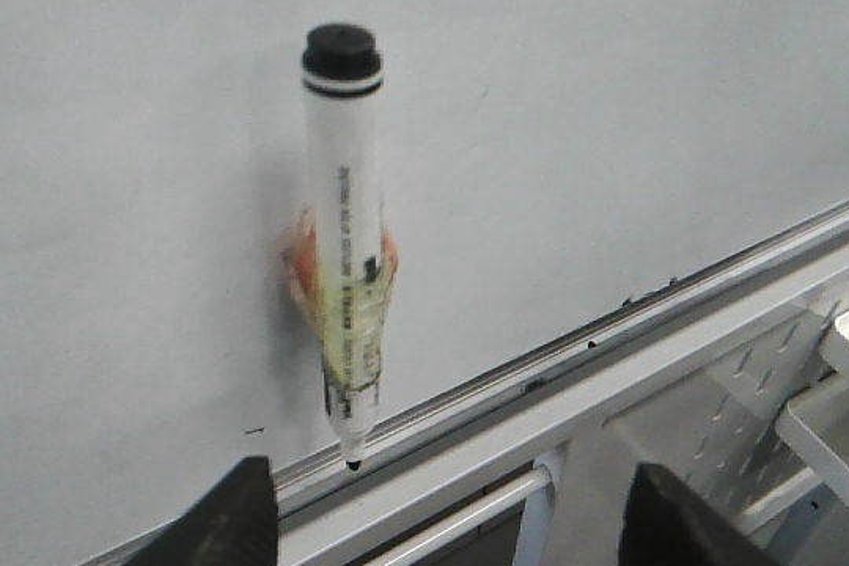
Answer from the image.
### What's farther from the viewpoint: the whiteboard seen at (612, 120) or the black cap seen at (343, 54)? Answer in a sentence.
Seen from the camera, of the whiteboard seen at (612, 120) and the black cap seen at (343, 54) the further one is the whiteboard.

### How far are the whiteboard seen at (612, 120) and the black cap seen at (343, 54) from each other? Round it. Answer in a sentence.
In the real scene, the whiteboard seen at (612, 120) and the black cap seen at (343, 54) are separated by 0.11 metres, point to point.

